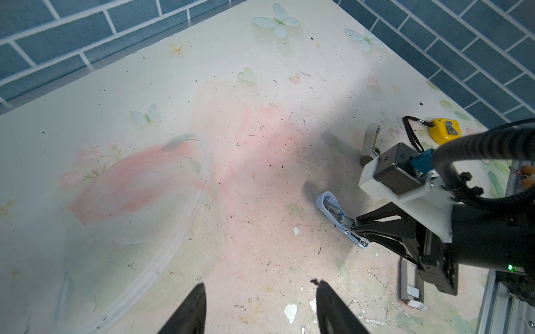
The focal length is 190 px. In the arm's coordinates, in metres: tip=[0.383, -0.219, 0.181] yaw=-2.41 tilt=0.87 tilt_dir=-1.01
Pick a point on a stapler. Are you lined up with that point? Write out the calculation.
Stapler: at (338, 213)
Where the gripper would land if lowered vertically: (233, 274)
Offset right in the image ≈ 0.165 m
Offset up in the image ≈ 0.079 m
Image right, in the arm's axes = (cos(yaw), sin(yaw)) = (cos(-2.41), sin(-2.41)) = (-0.744, -0.668)
Image up, in the arm's axes = (-sin(yaw), cos(yaw)) = (0.668, -0.744)
Move = offset right × image right + offset up × image up = 0.165 × (-0.744, -0.668) + 0.079 × (0.668, -0.744) = (-0.070, -0.169) m
New position = tip + move = (0.383, -0.219) + (-0.070, -0.169) = (0.313, -0.388) m
Length of the move = √((-0.070)² + (-0.169)²) = 0.183 m
Lined up (within 0.02 m)? 0.183 ≥ 0.02, so no
